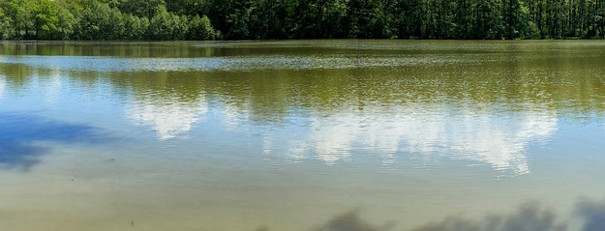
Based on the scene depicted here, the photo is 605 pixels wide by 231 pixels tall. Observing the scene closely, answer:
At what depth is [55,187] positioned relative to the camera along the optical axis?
774cm

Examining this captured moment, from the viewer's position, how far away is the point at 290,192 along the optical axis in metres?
7.39

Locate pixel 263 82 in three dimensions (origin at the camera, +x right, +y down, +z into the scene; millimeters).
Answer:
(-1261, -1085, 20873)

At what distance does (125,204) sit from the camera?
704 centimetres

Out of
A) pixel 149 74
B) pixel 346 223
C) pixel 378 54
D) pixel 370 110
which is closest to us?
pixel 346 223

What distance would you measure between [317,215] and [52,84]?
16314mm

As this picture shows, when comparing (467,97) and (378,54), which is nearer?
(467,97)

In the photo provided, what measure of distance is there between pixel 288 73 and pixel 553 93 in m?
10.9

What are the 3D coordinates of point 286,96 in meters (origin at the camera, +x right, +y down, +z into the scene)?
(-0.43, -0.52, 16.75)

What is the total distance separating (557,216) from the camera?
21.2 feet

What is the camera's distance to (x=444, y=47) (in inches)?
2176

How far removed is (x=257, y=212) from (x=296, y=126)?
528 centimetres

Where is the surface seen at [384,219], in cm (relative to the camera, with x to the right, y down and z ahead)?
(83, 104, 642)

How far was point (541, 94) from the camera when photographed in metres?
16.7

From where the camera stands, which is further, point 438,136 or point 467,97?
point 467,97

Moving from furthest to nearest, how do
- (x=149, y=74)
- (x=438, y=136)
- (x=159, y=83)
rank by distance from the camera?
(x=149, y=74), (x=159, y=83), (x=438, y=136)

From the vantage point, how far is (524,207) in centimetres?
676

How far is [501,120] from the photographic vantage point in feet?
40.2

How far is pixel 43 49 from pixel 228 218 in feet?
180

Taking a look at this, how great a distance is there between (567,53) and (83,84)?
3242 centimetres

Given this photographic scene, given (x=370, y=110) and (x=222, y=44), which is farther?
(x=222, y=44)

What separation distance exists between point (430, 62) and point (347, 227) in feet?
88.3

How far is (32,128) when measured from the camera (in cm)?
1204
